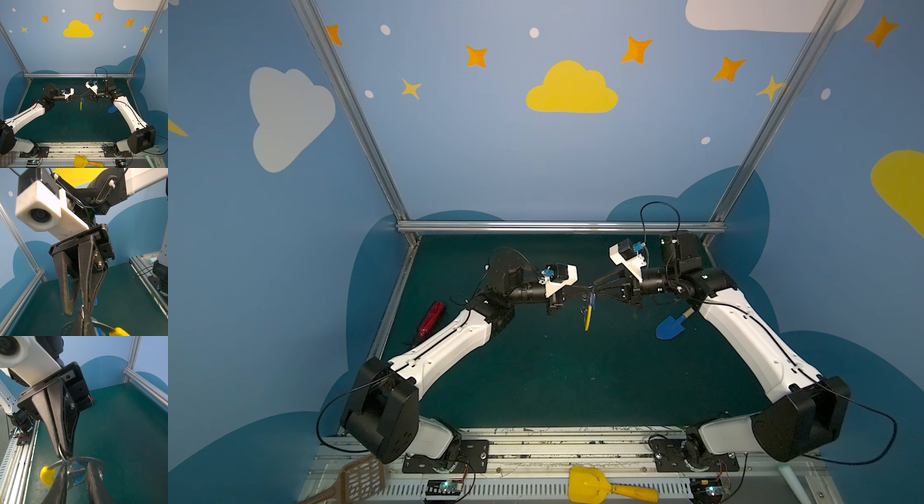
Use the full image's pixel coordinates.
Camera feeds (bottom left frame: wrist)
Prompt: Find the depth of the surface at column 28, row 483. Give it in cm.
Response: 36.5

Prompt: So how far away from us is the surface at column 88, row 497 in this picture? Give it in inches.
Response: 2.6

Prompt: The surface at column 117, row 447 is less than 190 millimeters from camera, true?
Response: no

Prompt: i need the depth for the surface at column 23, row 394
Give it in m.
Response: 0.127

